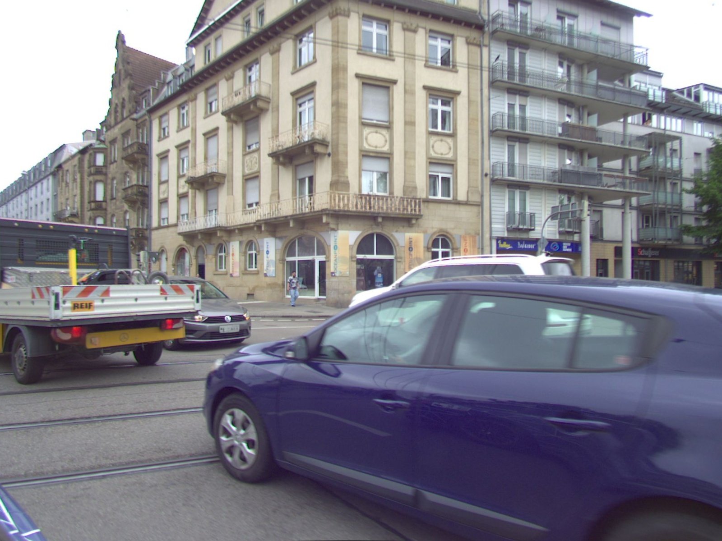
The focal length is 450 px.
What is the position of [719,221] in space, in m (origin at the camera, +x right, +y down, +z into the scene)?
(27.04, -3.62, 34.55)

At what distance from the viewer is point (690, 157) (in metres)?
39.1

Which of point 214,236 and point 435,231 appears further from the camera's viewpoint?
point 214,236

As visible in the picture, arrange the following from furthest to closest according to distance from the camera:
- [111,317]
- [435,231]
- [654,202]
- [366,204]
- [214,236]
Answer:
[654,202] → [214,236] → [435,231] → [366,204] → [111,317]

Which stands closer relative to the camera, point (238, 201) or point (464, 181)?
point (464, 181)

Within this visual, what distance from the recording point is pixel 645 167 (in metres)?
36.5

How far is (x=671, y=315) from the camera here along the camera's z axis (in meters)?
1.84

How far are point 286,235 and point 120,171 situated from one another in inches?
1067

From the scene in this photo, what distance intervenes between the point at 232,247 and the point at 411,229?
12085 millimetres

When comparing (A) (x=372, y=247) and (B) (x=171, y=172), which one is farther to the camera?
(B) (x=171, y=172)

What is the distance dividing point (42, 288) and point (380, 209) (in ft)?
57.3

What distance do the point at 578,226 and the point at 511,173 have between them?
594cm

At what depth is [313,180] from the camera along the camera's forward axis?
28.6m

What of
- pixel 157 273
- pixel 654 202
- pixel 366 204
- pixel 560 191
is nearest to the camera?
pixel 157 273

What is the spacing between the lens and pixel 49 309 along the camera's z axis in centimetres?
524

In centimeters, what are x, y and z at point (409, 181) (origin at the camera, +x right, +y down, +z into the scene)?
(253, -453, 2374)

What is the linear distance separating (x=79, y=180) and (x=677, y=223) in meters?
60.2

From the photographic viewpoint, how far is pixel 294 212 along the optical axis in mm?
24715

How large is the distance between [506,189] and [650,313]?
2609 centimetres

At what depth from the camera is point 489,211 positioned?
84.6ft

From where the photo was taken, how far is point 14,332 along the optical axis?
6.84 meters

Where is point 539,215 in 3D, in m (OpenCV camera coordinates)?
(10.76, -3.23, 27.43)

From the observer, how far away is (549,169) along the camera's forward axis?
27.8 m
